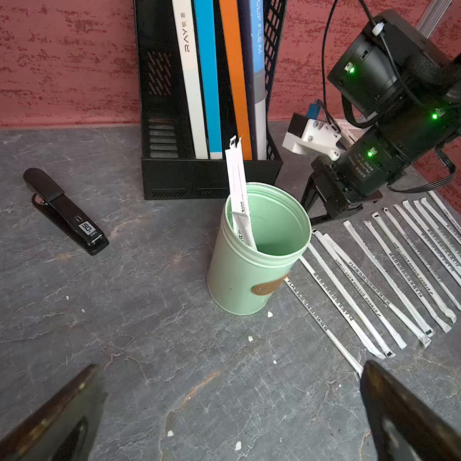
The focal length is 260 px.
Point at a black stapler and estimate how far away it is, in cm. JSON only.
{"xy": [51, 200], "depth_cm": 37.9}
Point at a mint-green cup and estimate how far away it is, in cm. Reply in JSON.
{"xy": [243, 267], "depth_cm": 29.6}
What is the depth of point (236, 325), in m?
0.381
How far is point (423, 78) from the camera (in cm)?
22.3
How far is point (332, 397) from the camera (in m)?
0.352
